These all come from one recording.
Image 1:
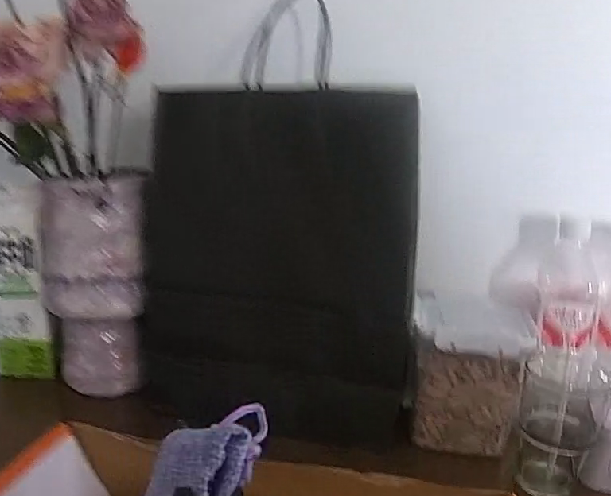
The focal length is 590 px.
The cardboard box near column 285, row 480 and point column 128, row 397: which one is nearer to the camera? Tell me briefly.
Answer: The cardboard box near column 285, row 480, it seems.
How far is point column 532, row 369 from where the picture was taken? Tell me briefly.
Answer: 51.1 centimetres from the camera.
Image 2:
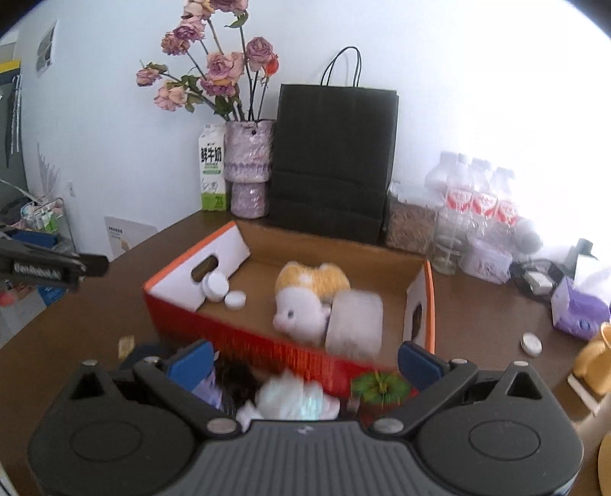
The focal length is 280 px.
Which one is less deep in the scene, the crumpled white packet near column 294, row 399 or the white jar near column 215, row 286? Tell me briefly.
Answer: It's the crumpled white packet.
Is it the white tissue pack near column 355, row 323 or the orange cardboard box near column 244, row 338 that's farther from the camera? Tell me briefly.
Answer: My answer is the white tissue pack.
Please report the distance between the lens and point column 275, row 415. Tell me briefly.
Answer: Roughly 21.5 centimetres from the viewpoint.
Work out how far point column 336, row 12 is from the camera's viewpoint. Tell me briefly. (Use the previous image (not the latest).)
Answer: It's 58.4 centimetres away.
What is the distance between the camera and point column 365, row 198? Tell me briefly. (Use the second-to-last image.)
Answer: That's 50.5 centimetres.
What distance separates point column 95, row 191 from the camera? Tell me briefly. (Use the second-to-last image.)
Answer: 55.6 centimetres or so.
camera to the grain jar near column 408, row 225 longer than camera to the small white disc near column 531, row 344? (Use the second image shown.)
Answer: Yes
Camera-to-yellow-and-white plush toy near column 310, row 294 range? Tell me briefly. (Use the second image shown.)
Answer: 34.7 centimetres from the camera.
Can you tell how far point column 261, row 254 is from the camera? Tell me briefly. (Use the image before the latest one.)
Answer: Around 54.3 centimetres.
